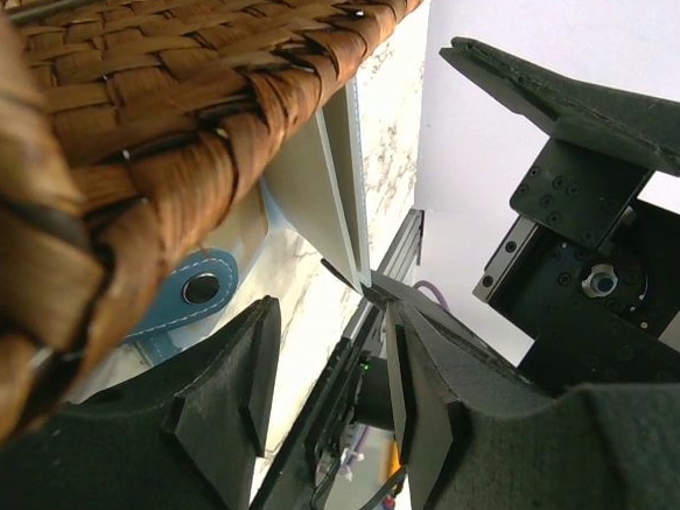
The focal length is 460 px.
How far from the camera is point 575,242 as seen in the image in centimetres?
19.0

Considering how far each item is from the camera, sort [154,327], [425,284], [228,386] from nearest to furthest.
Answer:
[228,386] → [154,327] → [425,284]

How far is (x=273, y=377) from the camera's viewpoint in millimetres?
150

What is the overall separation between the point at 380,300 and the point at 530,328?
7.1cm

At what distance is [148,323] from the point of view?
142 millimetres

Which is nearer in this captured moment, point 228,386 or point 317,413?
point 228,386

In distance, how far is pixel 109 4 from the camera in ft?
0.362

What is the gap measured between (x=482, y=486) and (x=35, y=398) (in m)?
0.051

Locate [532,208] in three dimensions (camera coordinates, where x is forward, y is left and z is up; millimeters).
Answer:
(205, -88, 21)

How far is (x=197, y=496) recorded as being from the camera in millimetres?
80

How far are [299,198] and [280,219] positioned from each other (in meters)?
0.059

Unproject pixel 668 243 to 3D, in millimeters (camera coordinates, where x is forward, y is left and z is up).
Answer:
(170, -126, 4)

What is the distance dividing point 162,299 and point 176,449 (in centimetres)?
8.0

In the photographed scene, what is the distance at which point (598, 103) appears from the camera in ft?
0.508

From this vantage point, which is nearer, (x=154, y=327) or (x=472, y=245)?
(x=154, y=327)

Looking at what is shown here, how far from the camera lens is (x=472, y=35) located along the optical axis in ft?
1.715

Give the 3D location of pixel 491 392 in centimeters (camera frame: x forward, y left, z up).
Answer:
(7.5, -2.5, -2.3)

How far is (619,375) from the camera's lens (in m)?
0.165

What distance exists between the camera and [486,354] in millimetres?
174

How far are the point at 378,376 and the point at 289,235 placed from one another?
20.8cm

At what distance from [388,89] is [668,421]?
0.390 meters

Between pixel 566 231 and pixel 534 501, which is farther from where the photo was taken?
pixel 566 231

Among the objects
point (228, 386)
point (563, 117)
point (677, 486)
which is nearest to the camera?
point (677, 486)
